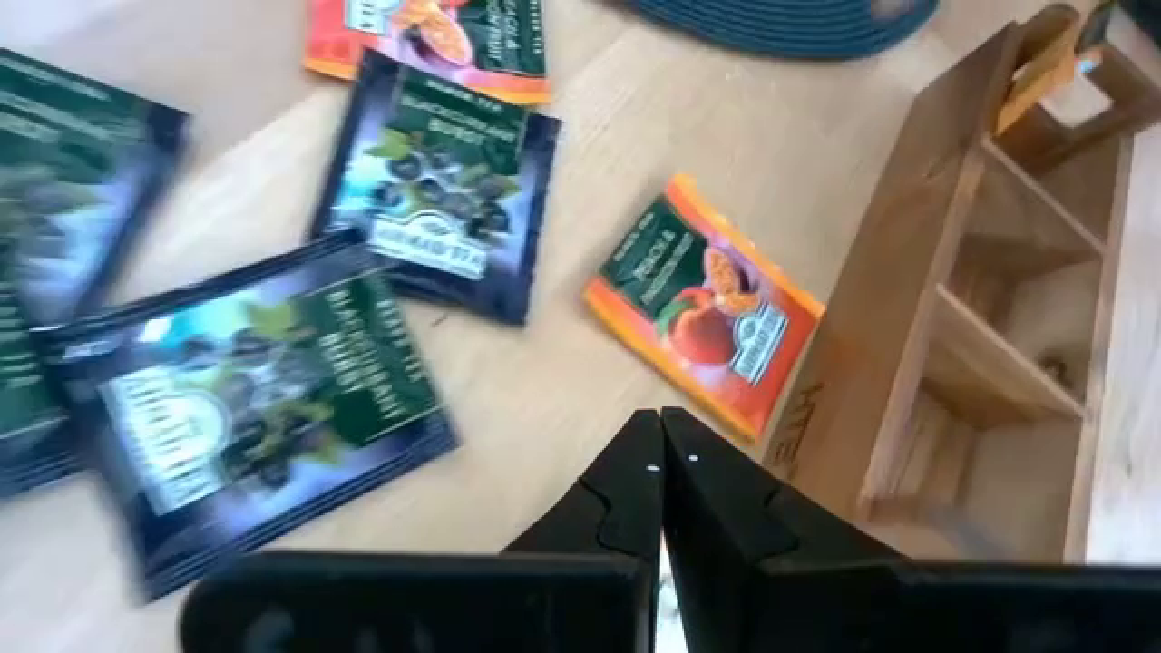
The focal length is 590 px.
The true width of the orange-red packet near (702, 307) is 7.5 centimetres.
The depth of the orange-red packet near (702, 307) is 20.1 centimetres.
